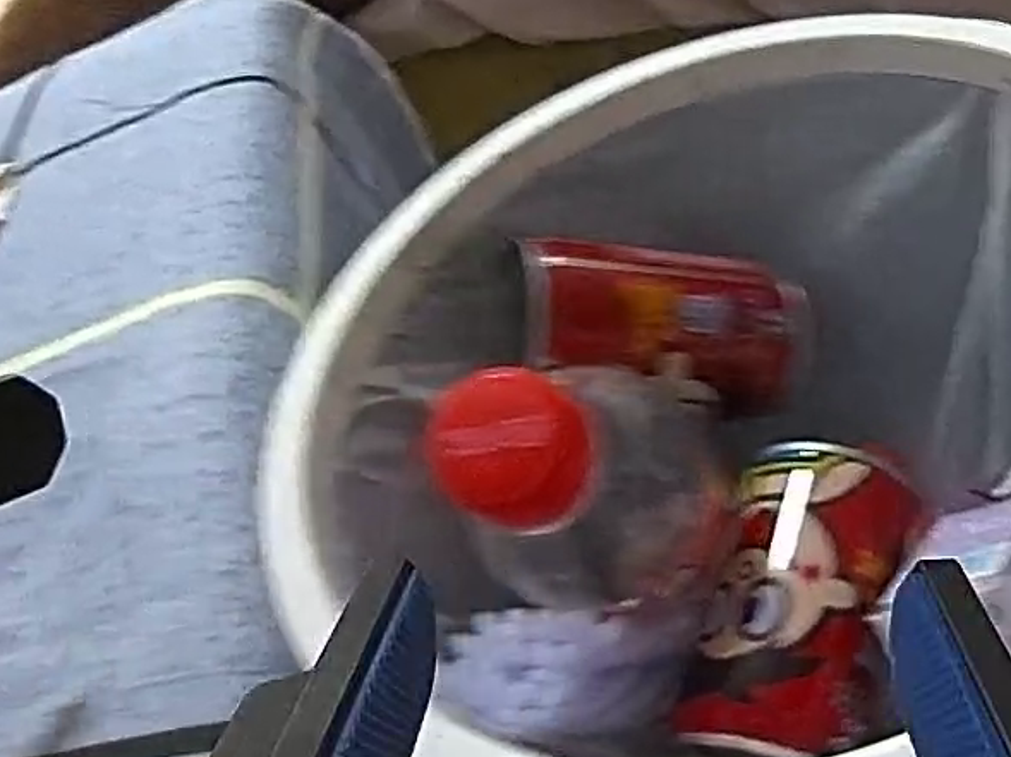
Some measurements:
Suppose a half-photo thumbnail must exclude the red can at pixel column 663, row 313. Which half, right or left, should it show? left
If the red cap at pixel column 512, row 445 shifted slightly right in the frame, would the horizontal distance between the red cap at pixel column 512, row 445 and the cartoon can at pixel column 800, row 596 shrink? yes
Does `assert z(the red cap at pixel column 512, row 445) >= z(the red can at pixel column 663, row 313)` pass, with z the distance along the camera's optical axis? no
For which would a laser rangefinder at the camera measure a longer light flight time: the red can at pixel column 663, row 313 or the red cap at pixel column 512, row 445? the red can
Trimming the picture from its left side, which would disappear sooner: the red cap at pixel column 512, row 445 or the cartoon can at pixel column 800, row 596? the red cap
Which way must the camera pan, right or left, for the red can at pixel column 663, row 313 to leave the frame without ever passing the middle? left
